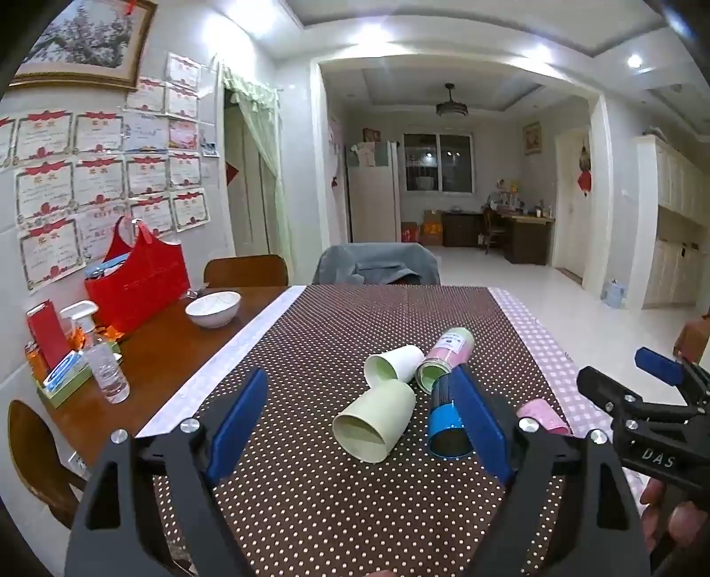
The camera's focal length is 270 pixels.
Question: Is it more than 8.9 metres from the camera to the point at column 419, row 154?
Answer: no

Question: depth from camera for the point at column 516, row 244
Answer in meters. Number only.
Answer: 3.41

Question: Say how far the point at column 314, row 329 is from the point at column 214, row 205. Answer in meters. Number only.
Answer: 1.22

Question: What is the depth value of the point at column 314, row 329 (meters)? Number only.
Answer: 0.63

